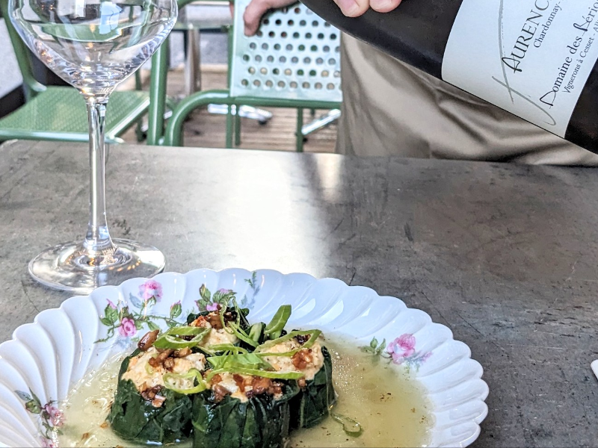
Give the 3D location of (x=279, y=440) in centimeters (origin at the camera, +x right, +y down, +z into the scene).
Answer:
(-1, 12, 40)

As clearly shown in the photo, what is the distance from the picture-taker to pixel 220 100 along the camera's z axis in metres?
1.35

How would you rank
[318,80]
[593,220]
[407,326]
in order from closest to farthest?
[407,326]
[593,220]
[318,80]

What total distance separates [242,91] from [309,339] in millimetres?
987

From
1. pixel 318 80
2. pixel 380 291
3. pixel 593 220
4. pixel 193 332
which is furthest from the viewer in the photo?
pixel 318 80

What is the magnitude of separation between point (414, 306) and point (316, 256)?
124 mm

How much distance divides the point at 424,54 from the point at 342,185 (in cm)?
21

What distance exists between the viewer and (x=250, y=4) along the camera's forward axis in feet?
4.05

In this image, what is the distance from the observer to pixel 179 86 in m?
3.82

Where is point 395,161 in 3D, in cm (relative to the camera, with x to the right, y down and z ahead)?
(13, -8, 94)

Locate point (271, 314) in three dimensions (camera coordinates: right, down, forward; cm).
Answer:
(-2, 7, 54)

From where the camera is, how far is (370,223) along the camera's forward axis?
766 mm

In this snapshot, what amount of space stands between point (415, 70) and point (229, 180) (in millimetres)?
345

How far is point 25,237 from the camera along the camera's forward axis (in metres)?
0.70

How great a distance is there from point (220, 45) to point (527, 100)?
4341 mm

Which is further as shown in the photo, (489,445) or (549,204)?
(549,204)

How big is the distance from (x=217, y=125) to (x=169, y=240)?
2.65m

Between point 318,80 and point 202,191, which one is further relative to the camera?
point 318,80

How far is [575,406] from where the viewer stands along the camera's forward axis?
47cm

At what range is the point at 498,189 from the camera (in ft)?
2.85

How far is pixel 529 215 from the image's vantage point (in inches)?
31.4

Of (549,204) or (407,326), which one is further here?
(549,204)

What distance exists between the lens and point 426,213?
2.61 feet
